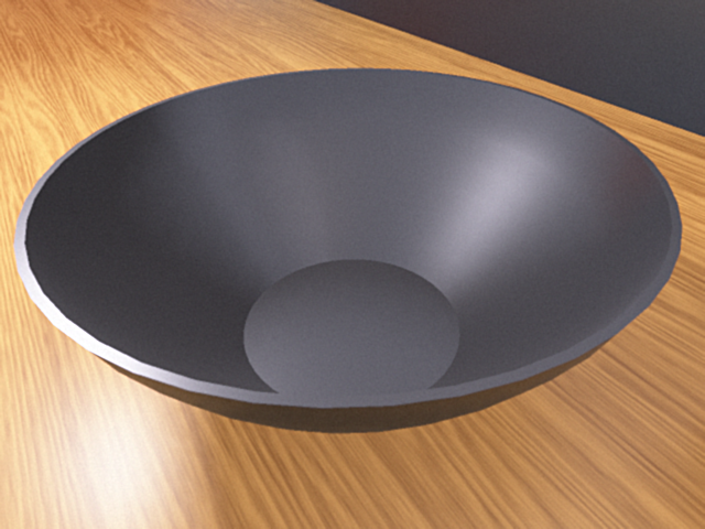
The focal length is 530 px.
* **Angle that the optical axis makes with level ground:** 37°
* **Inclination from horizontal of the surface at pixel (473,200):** 52°
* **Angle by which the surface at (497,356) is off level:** 49°
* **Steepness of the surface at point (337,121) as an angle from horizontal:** 58°
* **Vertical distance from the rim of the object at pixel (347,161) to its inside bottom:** 0.095m
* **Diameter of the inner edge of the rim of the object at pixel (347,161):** 0.248m
